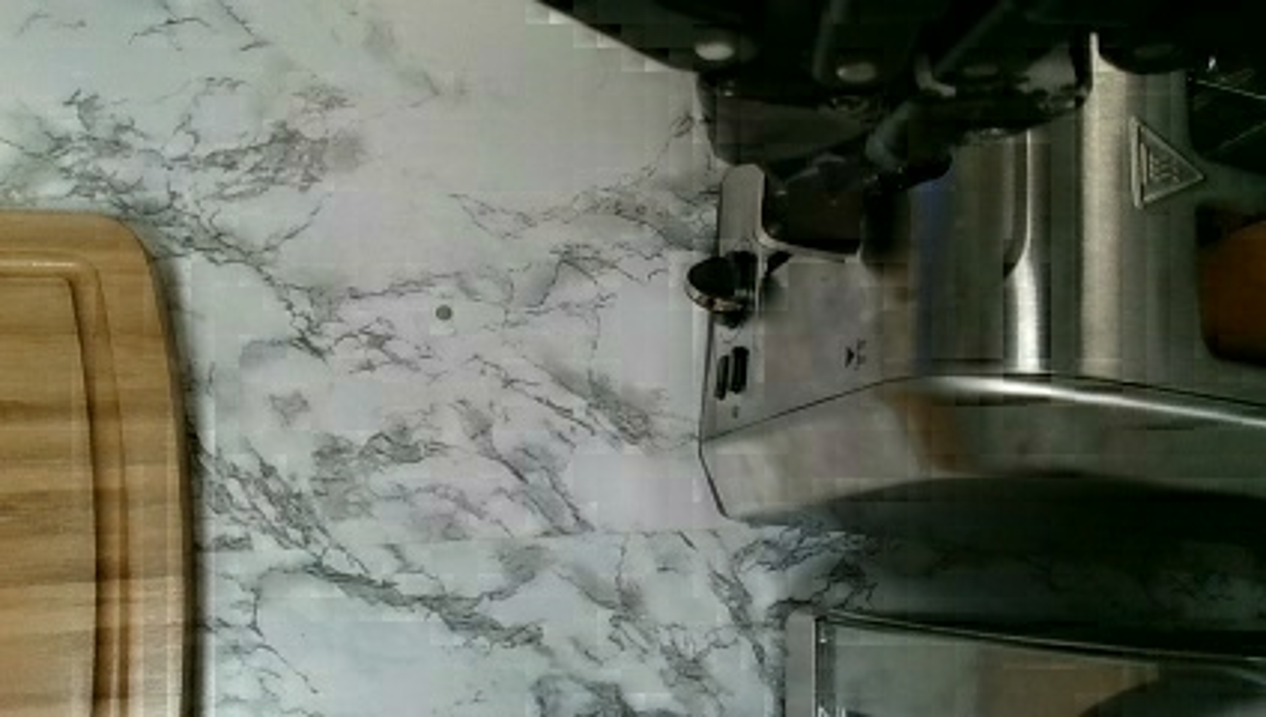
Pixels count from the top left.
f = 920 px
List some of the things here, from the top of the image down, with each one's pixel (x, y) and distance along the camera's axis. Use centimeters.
- silver toaster: [1034, 321]; 20.8 cm
- wooden cutting board: [94, 506]; 29.6 cm

